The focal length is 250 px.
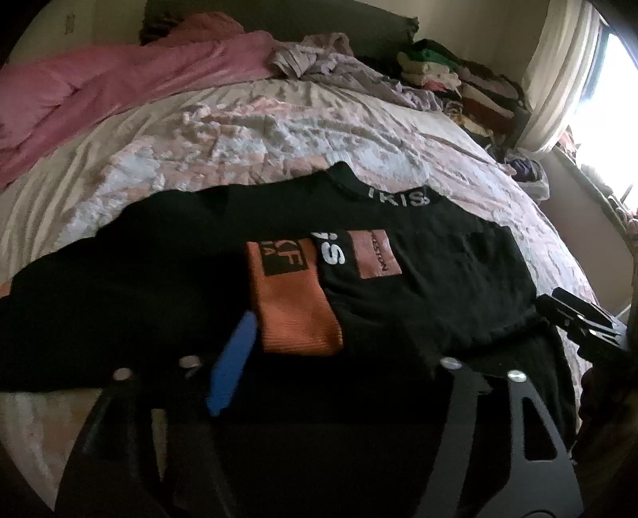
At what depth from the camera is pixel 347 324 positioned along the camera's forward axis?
5.57 inches

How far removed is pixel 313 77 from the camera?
0.722 metres

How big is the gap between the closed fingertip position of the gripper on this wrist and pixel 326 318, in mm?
15

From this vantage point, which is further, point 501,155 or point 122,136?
point 501,155

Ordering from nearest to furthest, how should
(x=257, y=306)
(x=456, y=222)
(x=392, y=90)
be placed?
1. (x=257, y=306)
2. (x=456, y=222)
3. (x=392, y=90)

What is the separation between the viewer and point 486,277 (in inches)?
8.82

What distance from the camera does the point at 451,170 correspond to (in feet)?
1.406

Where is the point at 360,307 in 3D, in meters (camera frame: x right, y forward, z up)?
(0.028, 0.160, -0.036)

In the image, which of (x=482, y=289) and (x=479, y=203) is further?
(x=479, y=203)

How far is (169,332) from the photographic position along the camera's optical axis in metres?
0.117

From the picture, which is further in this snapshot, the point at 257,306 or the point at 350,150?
the point at 350,150

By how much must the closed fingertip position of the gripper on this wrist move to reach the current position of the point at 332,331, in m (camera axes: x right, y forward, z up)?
(0.008, 0.007, -0.010)

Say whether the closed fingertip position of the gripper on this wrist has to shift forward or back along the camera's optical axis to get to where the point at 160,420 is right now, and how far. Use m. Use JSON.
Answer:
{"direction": "back", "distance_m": 0.084}

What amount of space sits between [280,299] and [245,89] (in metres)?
0.661

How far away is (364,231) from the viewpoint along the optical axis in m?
0.214

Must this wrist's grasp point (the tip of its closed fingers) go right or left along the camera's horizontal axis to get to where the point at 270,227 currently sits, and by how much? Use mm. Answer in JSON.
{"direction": "left", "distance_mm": 38}

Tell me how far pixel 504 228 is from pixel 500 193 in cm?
23.8

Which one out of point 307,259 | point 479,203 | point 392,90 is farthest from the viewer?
point 392,90

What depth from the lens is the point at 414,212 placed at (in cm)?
25.9

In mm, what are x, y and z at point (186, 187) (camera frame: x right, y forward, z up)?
(-130, 211, 65)

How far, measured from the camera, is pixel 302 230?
0.200 m

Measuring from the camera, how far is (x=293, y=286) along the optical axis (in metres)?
0.158

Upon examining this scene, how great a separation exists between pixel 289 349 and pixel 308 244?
8.3 cm

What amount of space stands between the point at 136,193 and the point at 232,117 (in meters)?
0.220

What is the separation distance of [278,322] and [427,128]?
29.46 inches

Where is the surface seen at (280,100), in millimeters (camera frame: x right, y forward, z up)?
(-92, 506, 372)

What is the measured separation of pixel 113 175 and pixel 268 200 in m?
0.214
